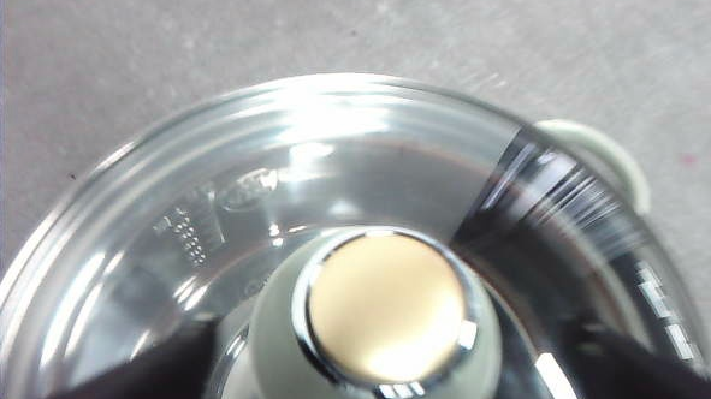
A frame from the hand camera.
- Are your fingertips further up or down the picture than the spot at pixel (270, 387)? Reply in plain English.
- In the picture, the fingertips appear further up.
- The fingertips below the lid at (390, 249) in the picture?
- Yes.
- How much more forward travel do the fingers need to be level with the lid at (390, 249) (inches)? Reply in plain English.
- Looking down the gripper's axis, the fingertips are behind the lid at (390, 249) by 0.7 in.
